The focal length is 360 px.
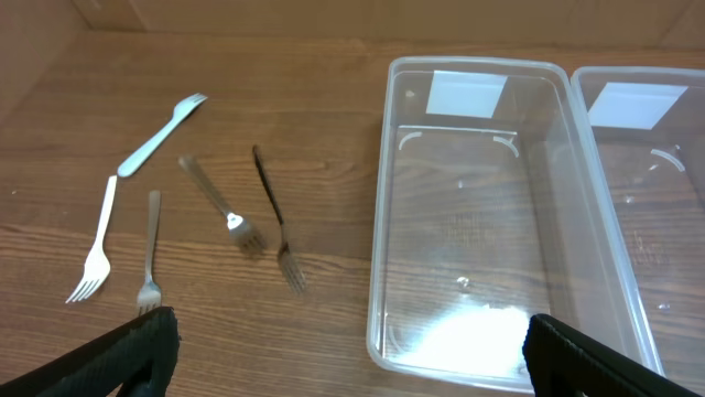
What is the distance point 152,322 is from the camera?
8.4 cm

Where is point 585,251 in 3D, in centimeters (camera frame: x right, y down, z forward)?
(20.4, 4.6, 31.2)

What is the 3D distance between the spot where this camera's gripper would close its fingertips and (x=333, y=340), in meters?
0.258

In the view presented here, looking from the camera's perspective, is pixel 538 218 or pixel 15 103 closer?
pixel 538 218

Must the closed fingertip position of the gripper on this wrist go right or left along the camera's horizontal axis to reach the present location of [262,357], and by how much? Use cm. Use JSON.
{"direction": "left", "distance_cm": 8.3}

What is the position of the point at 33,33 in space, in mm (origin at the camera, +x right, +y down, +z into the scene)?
(-481, -249, 533)

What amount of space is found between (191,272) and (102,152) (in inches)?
9.05

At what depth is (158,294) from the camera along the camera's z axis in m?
0.361

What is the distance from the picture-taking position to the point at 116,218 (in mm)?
411

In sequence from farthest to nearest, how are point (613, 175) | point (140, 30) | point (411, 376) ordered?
point (140, 30) > point (613, 175) > point (411, 376)

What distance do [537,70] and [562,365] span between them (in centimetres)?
37.4

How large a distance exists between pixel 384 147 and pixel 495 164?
179 mm

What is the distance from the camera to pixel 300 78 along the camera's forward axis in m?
0.527

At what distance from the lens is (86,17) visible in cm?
59.6

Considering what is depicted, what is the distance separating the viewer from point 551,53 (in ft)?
1.763

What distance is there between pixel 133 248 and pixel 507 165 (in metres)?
0.439

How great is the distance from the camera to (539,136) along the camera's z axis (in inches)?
16.75

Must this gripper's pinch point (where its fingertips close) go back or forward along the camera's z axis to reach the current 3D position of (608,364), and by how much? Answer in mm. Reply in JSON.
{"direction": "back", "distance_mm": 29}

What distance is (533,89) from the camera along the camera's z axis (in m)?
0.395

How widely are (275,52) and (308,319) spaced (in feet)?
1.368

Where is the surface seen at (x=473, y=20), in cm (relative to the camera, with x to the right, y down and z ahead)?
(17.8, -26.7, 52.9)

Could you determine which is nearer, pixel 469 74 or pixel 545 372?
pixel 545 372

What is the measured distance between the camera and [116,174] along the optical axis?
445 millimetres

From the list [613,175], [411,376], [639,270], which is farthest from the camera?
[613,175]

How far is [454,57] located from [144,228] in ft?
1.290

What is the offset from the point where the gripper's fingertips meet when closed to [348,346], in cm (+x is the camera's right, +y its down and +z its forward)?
(-0.4, 10.2, 23.5)

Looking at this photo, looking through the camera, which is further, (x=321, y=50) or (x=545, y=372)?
(x=321, y=50)
